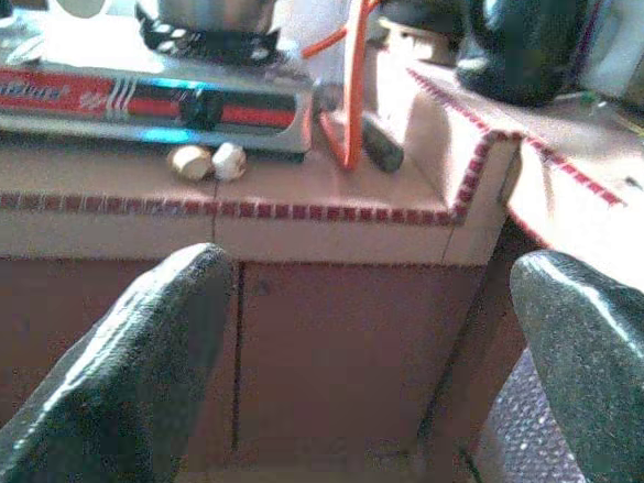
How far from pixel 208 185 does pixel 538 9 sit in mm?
450

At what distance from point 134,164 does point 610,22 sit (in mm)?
752

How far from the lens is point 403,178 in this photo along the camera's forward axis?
1.900ft

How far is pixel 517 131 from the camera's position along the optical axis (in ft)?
1.580

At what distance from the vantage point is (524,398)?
43.6 cm

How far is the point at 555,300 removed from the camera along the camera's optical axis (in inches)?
3.29

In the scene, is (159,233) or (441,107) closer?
(159,233)

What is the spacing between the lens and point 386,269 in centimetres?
60.3

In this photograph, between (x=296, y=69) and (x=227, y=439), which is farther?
(x=227, y=439)

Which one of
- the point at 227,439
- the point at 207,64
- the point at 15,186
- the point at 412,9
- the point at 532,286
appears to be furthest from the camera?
the point at 227,439

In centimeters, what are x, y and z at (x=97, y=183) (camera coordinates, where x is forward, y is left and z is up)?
(47.0, 23.7, 6.2)

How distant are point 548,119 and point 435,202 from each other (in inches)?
7.14

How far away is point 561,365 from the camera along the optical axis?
0.269ft

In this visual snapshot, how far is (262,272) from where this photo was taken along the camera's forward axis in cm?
58.0

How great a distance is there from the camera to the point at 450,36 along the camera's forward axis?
698 mm

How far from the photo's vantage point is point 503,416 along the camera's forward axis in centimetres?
46.2

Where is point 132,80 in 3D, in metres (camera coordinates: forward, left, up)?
(0.508, 0.217, 0.185)

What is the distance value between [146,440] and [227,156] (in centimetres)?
45.6

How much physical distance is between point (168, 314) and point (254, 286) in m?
0.531

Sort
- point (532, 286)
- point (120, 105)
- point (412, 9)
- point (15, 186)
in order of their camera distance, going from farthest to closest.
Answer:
point (412, 9) > point (120, 105) > point (15, 186) > point (532, 286)

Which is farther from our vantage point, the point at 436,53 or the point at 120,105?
the point at 436,53

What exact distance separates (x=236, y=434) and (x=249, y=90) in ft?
1.949

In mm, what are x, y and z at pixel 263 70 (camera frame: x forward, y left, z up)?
(588, 78, 228)
